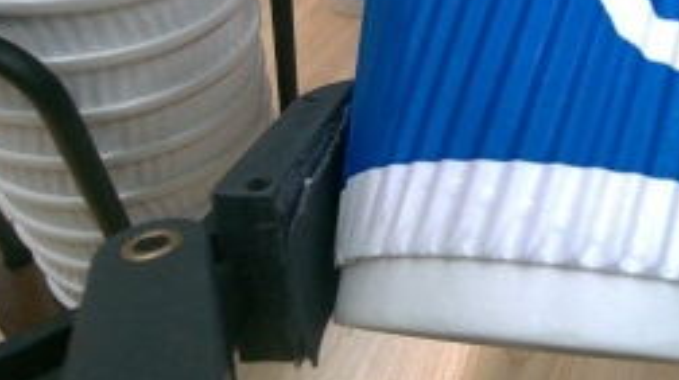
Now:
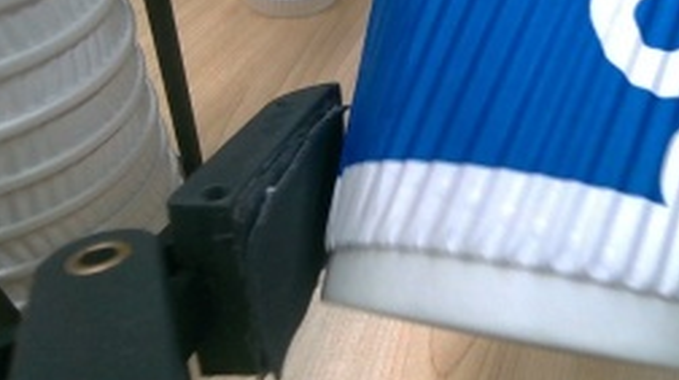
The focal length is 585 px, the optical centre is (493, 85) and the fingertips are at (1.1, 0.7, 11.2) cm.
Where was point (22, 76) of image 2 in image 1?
[179, 51]
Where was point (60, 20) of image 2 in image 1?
[211, 3]
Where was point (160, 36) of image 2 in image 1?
[279, 22]
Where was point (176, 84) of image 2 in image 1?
[287, 66]
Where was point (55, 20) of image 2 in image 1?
[208, 2]
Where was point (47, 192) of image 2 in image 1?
[184, 159]
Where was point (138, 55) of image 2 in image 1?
[260, 40]
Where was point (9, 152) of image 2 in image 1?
[161, 119]
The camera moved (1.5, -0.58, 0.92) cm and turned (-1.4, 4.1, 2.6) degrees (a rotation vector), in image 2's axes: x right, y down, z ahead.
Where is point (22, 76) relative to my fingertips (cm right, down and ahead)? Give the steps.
In image 1: (179, 51)
Lens distortion: small
With the camera's turn undone = (179, 51) rotated by (1.4, -4.1, -2.6) degrees = (121, 51)
Shift in x = 121 - 22 = 99 px
Pixels from centre = 121 - 493 = -372 px
Depth = (focal length * move right - pixels from centre * move ahead) / shift = (585 * 1.5 - (-372) * 0.92) / 99 = (877.5 - (-342.24)) / 99 = 1219.74 / 99 = 12.3 cm
Right of the camera = (x - centre x) * depth / focal length = (22 - 493) * 12.3 / 585 = -9.9 cm
Down from the camera = (y - centre y) * depth / focal length = (76 - 85) * 12.3 / 585 = -0.2 cm
From the fingertips = (right, down, depth) - fingertips = (-9.9, -0.2, 12.3) - (1.1, 0.7, 11.2) = (-11.0, -0.9, 1.1) cm
Between the fingers? no
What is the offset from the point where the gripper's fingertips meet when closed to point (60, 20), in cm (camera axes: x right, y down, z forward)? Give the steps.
In image 1: (211, 3)
Lens distortion: small
With the camera's turn undone = (211, 3) rotated by (1.4, -4.1, -2.6) degrees = (152, -1)
Shift in x = 152 - 60 = 92 px
Pixels from centre = 152 - 493 = -341 px
Depth = (focal length * move right - pixels from centre * move ahead) / shift = (585 * 1.5 - (-341) * 0.92) / 92 = (877.5 - (-313.72)) / 92 = 1191.22 / 92 = 12.9 cm
Right of the camera ≈ -9.7 cm
Down from the camera ≈ -1.5 cm
From the fingertips = (right, down, depth) - fingertips = (-9.7, -1.5, 12.9) - (1.1, 0.7, 11.2) = (-10.8, -2.2, 1.7) cm
Between the fingers? no
